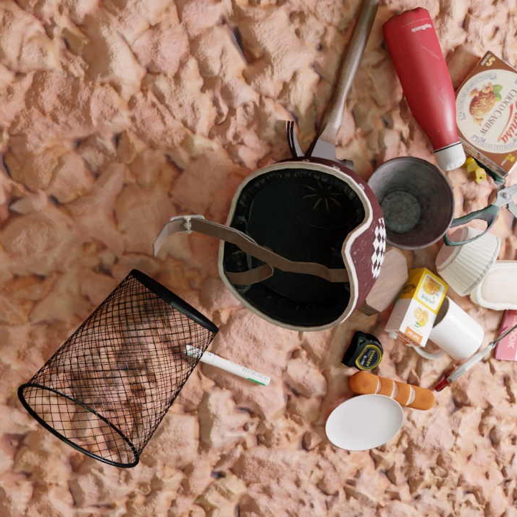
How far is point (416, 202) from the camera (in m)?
0.997
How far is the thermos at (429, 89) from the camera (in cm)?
99.0
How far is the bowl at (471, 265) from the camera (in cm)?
108.4
